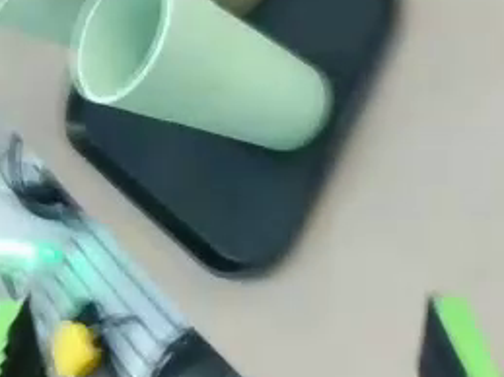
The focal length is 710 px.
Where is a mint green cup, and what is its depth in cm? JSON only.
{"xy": [160, 55], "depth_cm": 37.5}
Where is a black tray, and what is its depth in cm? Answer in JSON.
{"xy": [234, 201], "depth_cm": 52.8}
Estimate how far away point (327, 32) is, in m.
0.503
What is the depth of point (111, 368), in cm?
80.0
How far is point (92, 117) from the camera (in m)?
0.697
